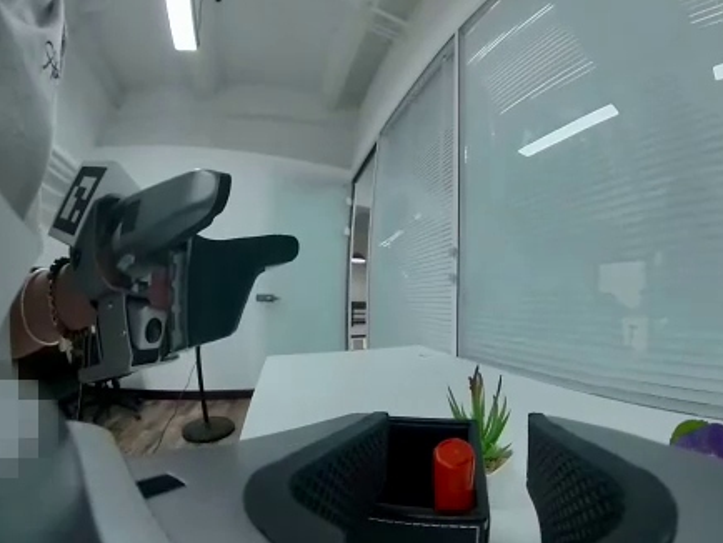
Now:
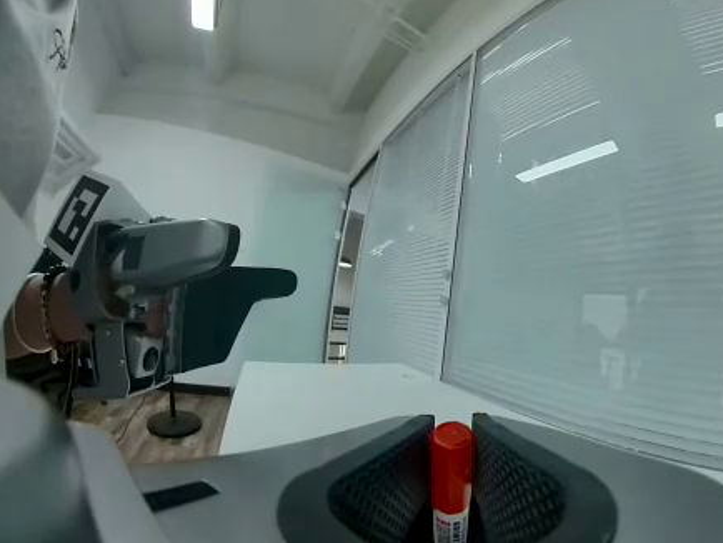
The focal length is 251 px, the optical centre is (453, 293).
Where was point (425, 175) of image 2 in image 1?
[425, 160]
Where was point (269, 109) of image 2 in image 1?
[264, 115]
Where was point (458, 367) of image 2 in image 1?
[473, 341]
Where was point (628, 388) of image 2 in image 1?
[645, 349]
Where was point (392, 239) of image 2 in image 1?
[400, 229]
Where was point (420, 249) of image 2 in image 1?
[427, 233]
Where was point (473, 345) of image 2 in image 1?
[487, 321]
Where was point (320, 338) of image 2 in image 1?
[341, 333]
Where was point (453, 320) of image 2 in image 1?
[466, 299]
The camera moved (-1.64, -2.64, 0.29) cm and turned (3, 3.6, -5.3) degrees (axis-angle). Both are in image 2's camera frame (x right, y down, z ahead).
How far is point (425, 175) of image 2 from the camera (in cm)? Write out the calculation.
Match in image 1: (425, 160)
Lens distortion: too large to triangulate
Estimated depth ≈ 117.0 cm
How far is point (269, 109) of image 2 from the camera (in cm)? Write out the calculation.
Match in image 1: (264, 115)
Lens distortion: too large to triangulate
Estimated depth ≈ 198.6 cm
